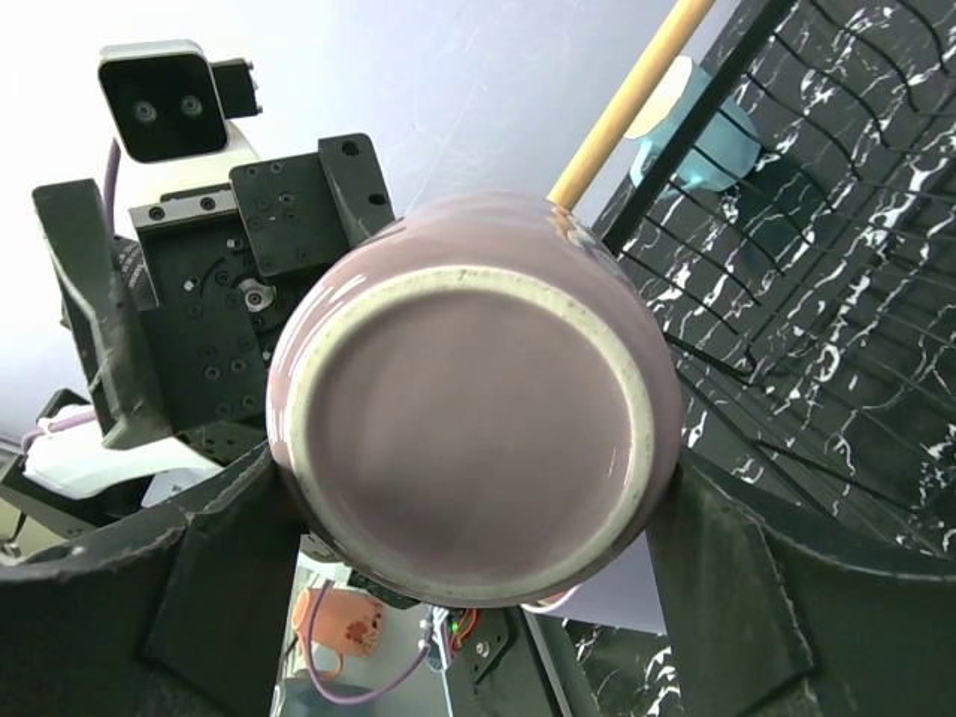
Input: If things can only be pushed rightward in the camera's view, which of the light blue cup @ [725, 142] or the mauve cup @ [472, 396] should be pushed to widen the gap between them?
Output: the light blue cup
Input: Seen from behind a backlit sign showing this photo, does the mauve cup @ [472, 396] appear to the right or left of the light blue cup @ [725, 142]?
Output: right
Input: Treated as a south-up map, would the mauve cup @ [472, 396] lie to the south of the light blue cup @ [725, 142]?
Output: no
